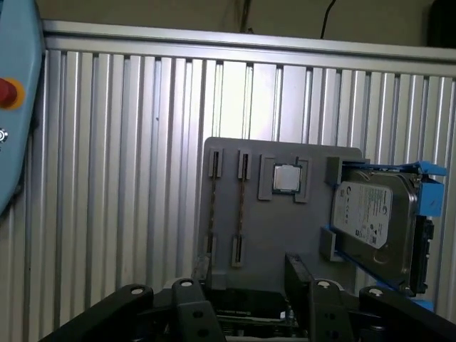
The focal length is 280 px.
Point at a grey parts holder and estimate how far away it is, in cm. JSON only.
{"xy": [282, 214], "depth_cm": 36.6}
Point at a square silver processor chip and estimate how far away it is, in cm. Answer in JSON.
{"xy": [287, 174], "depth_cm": 35.3}
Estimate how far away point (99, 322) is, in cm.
8.2
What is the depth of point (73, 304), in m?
0.37
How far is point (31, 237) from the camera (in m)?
0.37
